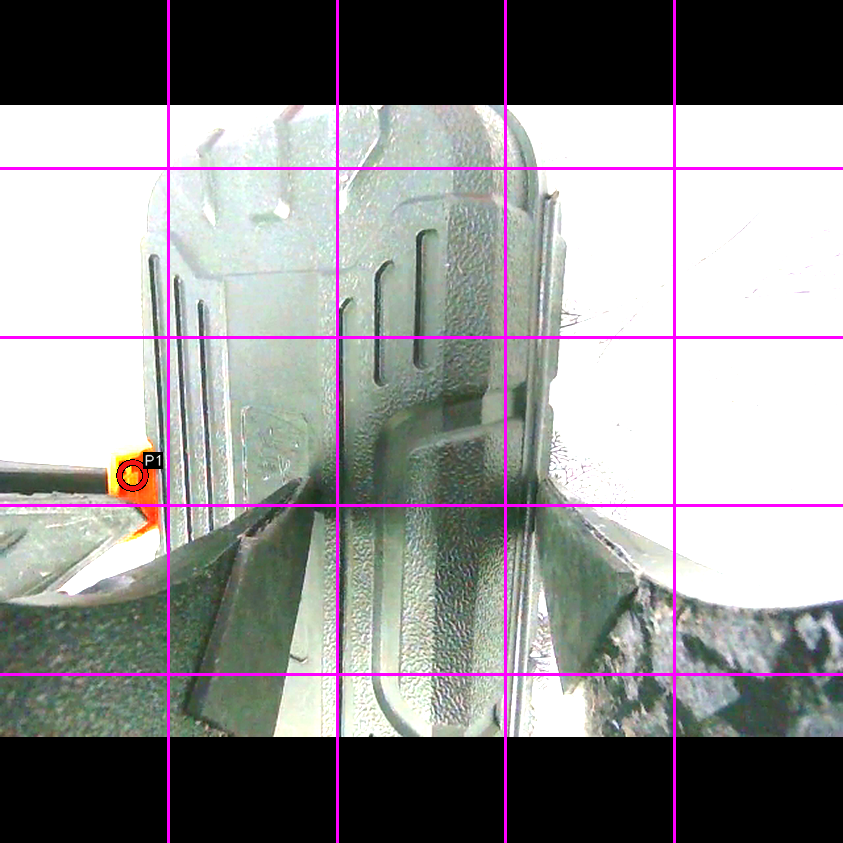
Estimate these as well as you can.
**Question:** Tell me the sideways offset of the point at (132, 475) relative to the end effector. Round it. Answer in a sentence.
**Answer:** It's 4 in left.

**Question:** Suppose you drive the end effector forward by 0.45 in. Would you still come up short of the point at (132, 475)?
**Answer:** Yes

